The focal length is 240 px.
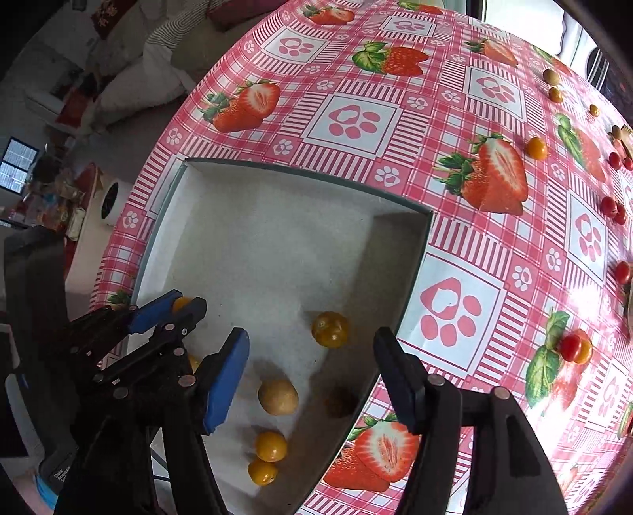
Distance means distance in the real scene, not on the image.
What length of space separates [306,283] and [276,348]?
0.052 metres

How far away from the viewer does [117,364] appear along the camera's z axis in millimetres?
95

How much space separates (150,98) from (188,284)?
158.4cm

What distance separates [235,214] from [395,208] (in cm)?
13.0

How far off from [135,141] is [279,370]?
1775 mm

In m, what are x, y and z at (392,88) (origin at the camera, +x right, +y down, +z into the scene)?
(0.081, -0.180, 0.182)

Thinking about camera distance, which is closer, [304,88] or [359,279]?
[359,279]

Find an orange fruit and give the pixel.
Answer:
(584,352)

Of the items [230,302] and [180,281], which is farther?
[180,281]

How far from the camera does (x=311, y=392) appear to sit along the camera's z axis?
15.7 centimetres

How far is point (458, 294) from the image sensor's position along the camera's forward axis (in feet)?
0.470

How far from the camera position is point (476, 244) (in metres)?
0.143

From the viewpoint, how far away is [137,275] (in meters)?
0.181

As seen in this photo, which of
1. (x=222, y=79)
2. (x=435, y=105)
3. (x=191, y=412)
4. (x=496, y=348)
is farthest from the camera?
(x=222, y=79)

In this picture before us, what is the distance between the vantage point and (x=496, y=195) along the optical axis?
0.142 metres

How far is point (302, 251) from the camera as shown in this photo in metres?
0.176

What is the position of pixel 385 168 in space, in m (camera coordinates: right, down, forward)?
(0.058, -0.079, 0.172)

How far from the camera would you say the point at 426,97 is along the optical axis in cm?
17.0
